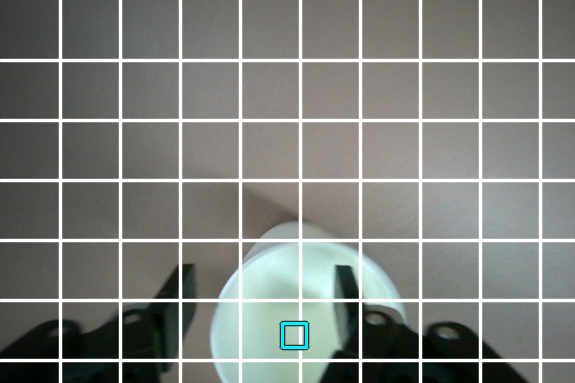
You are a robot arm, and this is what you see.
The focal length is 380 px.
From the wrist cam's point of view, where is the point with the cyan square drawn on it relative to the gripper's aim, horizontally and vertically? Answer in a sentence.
To center the point with the cyan square drawn on it on the tool axis, the gripper moves 14 mm right and 40 mm down.
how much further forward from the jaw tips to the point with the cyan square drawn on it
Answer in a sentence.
Along the gripper's pointing direction, the point with the cyan square drawn on it lies ahead of the fingertips by 37 mm.
